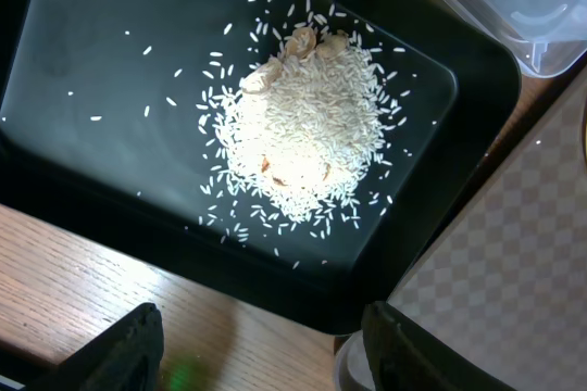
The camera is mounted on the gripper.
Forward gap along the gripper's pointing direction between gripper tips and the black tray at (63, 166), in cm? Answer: 13.6 cm more.
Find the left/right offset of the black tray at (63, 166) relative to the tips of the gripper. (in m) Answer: Looks like 0.124 m to the left.
